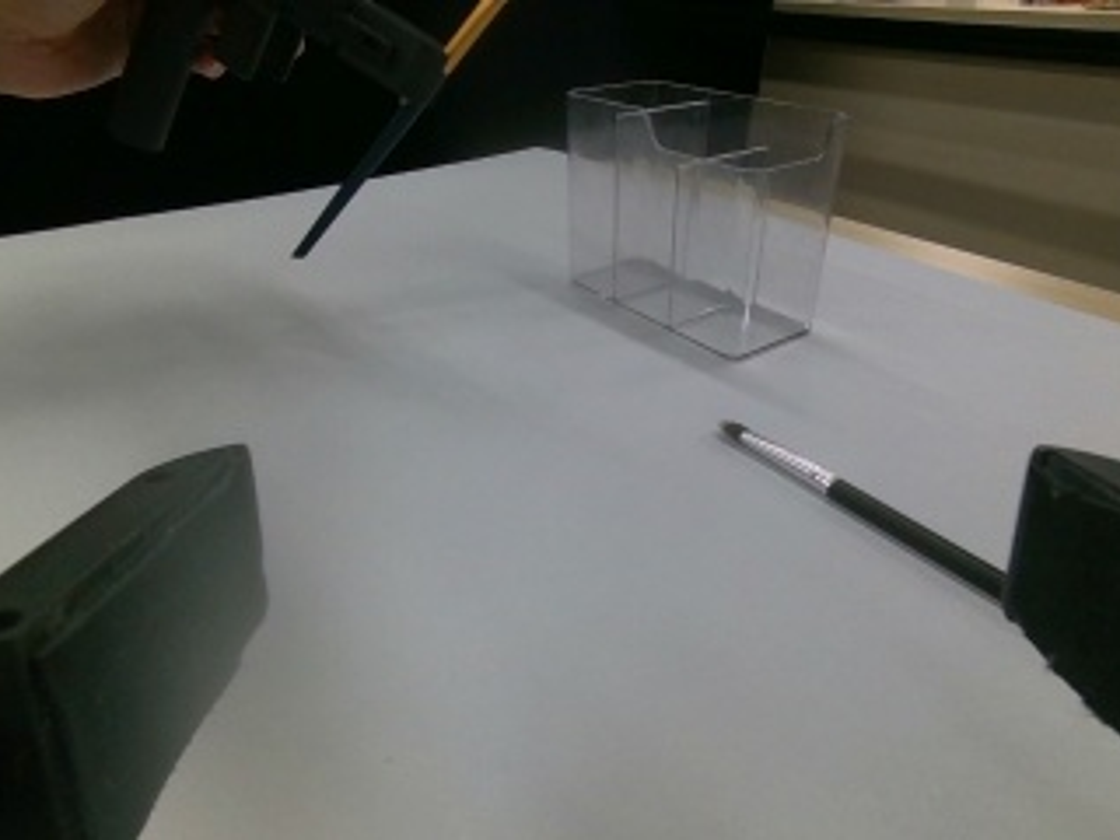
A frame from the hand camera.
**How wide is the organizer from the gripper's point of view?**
128 mm.

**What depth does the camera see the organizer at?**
316 mm.

